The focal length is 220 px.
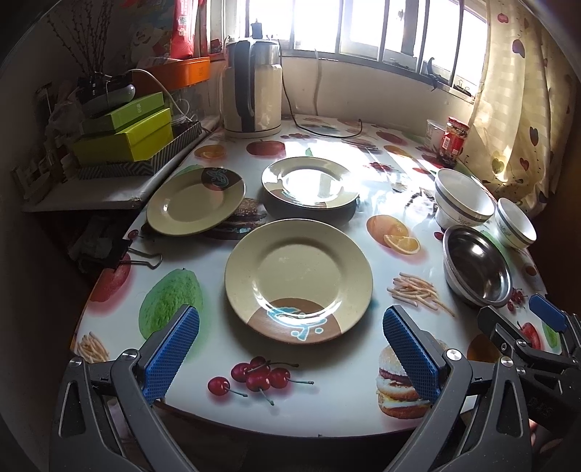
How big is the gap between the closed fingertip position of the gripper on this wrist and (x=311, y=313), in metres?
0.07

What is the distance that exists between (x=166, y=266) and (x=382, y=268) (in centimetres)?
24.9

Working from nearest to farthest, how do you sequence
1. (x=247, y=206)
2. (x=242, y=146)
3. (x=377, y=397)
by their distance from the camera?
(x=377, y=397) < (x=247, y=206) < (x=242, y=146)

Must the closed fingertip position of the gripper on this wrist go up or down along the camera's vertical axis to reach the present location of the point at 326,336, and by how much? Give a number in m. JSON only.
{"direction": "down", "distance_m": 0.043}

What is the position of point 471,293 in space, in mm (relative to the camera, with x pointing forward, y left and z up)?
(171, -192, -53)

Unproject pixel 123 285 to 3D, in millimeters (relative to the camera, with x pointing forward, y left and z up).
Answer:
(207, 195, -50)

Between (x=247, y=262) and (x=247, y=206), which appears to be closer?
(x=247, y=262)

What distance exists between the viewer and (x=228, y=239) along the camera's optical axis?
260 millimetres

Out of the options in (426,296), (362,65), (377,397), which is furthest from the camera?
(362,65)

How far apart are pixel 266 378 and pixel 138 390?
135 mm

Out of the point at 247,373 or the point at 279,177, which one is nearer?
the point at 247,373

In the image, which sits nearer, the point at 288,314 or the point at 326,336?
the point at 326,336

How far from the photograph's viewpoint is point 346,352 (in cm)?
17.6

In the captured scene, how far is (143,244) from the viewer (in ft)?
0.82

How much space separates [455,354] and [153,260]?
28.7cm

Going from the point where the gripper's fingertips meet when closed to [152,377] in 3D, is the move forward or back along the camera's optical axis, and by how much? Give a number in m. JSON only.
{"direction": "back", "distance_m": 0.072}

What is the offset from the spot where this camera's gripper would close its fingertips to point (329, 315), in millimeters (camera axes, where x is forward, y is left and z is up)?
(63, -37, -31)

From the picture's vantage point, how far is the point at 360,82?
1.760 ft

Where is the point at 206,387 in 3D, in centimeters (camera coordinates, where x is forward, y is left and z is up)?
(14.9, 6.8, -12.1)

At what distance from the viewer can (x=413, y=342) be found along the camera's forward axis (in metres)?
0.07

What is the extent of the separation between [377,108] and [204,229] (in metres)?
0.67

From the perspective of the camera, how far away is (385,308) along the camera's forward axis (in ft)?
0.67

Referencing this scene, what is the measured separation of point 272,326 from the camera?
181mm

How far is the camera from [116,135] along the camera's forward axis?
0.990 ft

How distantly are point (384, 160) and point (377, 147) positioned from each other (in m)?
0.08

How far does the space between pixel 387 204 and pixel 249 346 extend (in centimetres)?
27.9

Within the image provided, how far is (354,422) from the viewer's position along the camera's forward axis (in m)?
0.13
